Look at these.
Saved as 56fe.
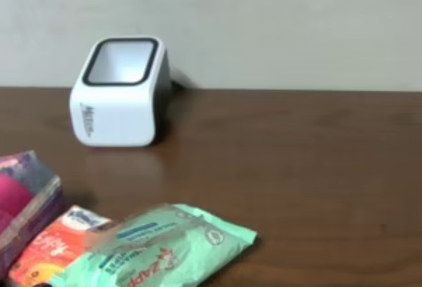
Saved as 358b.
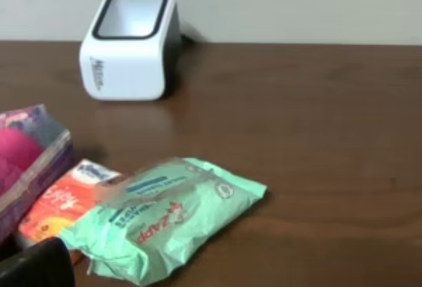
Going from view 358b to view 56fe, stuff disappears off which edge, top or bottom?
bottom
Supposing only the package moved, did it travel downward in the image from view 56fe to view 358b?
no
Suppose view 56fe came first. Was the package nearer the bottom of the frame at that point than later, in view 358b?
yes
